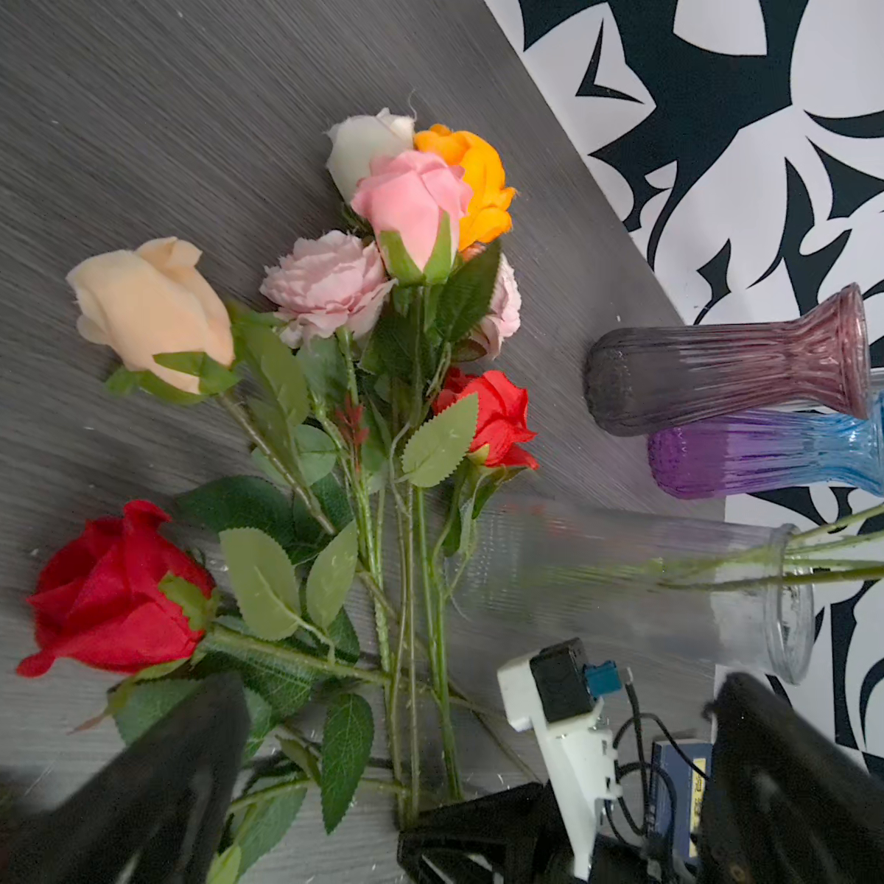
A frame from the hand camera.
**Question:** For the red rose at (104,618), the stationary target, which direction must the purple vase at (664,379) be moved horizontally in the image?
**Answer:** left

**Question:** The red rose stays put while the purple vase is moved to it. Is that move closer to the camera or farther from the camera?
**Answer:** closer

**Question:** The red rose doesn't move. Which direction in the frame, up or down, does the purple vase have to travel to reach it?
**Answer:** down

